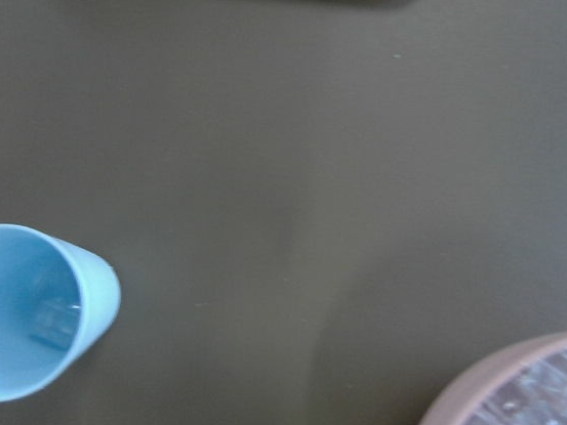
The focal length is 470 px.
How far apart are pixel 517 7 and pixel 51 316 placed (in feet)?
1.157

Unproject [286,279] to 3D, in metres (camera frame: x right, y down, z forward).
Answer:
(0.002, 0.041, 0.291)

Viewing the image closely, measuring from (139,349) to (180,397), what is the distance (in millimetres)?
38

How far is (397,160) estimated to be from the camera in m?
0.301

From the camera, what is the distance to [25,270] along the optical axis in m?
0.261

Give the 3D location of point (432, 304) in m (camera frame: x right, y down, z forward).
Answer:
(0.092, 0.057, 0.293)

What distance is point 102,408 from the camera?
28.0cm

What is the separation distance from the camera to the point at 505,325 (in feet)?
0.964

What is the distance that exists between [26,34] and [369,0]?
0.222m

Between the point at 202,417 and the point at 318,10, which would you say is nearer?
the point at 202,417

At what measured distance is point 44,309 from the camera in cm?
27.7

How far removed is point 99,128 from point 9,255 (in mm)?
98

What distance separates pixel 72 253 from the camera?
0.222 m

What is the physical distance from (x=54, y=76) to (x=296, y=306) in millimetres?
210

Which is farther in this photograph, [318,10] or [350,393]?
[318,10]

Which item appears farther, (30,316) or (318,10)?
(318,10)

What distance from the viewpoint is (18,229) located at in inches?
8.11

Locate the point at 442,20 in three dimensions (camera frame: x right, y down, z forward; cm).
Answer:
(10.4, -12.5, 31.1)

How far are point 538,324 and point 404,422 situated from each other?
0.103 metres

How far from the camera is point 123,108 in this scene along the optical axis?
0.298 m

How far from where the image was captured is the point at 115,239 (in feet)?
0.950
